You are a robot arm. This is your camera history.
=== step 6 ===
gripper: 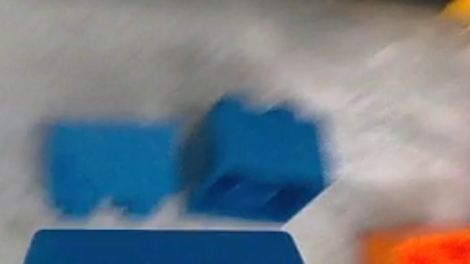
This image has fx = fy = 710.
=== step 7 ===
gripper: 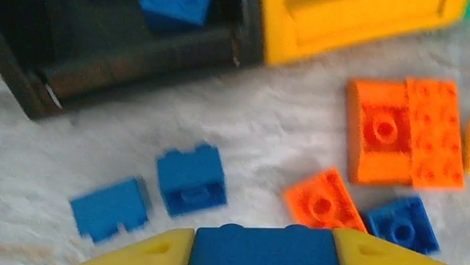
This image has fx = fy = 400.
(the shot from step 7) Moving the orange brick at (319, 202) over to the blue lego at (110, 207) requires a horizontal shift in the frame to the left.
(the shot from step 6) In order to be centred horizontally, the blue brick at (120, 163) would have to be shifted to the right.
